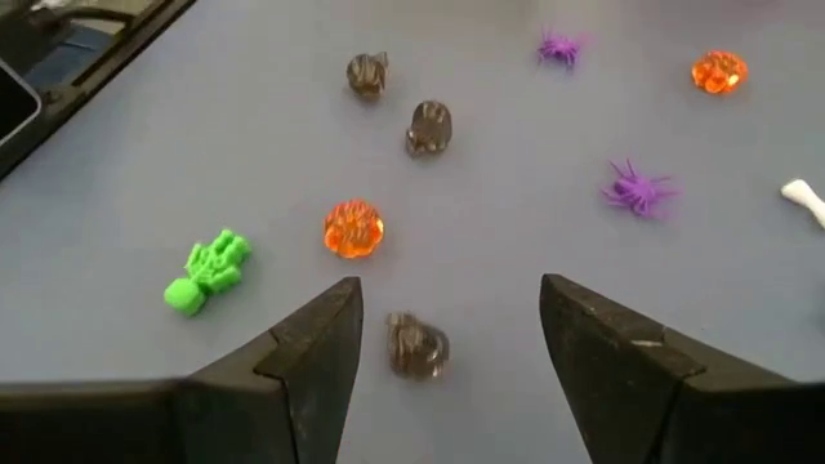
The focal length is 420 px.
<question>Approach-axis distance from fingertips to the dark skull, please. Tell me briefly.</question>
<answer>Estimated 0.021 meters.</answer>
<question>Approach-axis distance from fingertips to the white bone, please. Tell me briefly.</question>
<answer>Estimated 0.076 meters.</answer>
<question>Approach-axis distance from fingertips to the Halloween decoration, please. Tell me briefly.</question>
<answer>Estimated 0.059 meters.</answer>
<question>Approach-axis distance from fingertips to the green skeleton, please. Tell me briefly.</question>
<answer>Estimated 0.042 meters.</answer>
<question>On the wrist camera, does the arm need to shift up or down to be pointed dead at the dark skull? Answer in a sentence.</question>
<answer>Go down.</answer>
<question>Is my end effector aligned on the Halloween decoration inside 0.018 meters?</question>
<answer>No.</answer>
